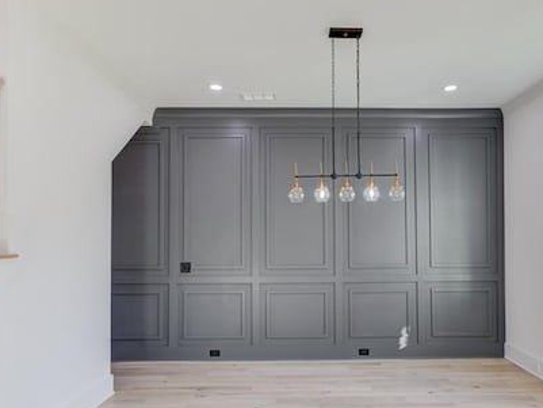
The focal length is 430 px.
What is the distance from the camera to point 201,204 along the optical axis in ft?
16.3

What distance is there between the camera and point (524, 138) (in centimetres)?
435

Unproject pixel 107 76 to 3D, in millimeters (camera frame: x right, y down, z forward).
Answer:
(-1372, -1067, 3893)

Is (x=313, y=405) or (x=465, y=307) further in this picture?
(x=465, y=307)

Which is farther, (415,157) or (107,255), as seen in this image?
(415,157)

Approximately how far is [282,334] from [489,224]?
2.69 meters

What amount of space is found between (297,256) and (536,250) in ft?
8.12

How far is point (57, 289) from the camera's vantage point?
319 centimetres

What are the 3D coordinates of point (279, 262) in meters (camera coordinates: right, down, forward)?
(0.10, 0.67, 4.88)

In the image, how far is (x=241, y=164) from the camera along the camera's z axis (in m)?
4.99

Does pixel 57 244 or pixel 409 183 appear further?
pixel 409 183

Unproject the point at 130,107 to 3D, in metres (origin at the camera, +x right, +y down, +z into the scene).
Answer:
(-1.34, -0.92, 4.40)

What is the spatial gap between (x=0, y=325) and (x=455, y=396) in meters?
3.39

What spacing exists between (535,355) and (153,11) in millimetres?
4467

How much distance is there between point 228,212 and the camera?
496cm

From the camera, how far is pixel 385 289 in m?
4.80

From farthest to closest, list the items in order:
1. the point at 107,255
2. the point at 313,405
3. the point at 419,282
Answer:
1. the point at 419,282
2. the point at 107,255
3. the point at 313,405

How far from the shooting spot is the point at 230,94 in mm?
4486

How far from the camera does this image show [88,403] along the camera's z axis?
3.48m

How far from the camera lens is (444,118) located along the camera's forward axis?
193 inches

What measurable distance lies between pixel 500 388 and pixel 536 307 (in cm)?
94

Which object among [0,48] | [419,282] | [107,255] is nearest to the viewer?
[0,48]

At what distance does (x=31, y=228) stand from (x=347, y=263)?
312 cm
